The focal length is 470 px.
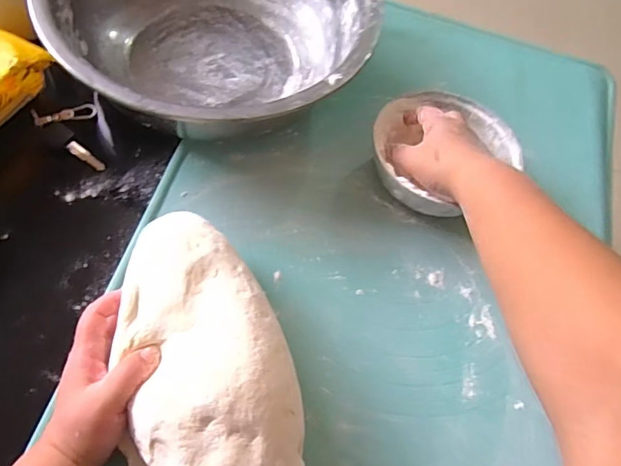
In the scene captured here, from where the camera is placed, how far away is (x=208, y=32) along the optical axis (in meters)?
0.58

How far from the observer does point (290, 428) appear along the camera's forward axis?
324mm

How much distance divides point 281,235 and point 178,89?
0.21 metres

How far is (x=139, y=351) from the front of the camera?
32.5cm

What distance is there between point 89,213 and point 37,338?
0.421 feet

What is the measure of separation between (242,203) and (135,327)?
0.624 ft

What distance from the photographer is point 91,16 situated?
1.699 feet

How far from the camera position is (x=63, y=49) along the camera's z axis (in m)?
0.40

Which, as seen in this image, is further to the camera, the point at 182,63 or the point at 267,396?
the point at 182,63

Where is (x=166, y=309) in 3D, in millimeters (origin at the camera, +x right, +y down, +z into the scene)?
(-106, 56, 329)

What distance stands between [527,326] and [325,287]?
0.19 meters

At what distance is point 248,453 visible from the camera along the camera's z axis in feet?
0.98

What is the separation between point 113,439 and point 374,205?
337 millimetres

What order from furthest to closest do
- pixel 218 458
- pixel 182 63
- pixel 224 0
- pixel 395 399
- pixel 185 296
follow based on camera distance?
pixel 224 0 → pixel 182 63 → pixel 395 399 → pixel 185 296 → pixel 218 458

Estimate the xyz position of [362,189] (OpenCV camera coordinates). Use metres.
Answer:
(0.053, -0.047, 0.525)

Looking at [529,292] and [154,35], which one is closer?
[529,292]

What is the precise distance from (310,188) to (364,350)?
0.577 ft

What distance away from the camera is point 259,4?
605mm

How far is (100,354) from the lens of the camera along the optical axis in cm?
33.2

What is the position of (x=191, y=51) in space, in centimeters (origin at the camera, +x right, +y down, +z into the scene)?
(-14.6, -22.0, 55.8)

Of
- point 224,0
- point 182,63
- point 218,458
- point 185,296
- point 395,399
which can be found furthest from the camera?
point 224,0

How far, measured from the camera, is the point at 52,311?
396mm

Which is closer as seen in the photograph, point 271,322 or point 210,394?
point 210,394
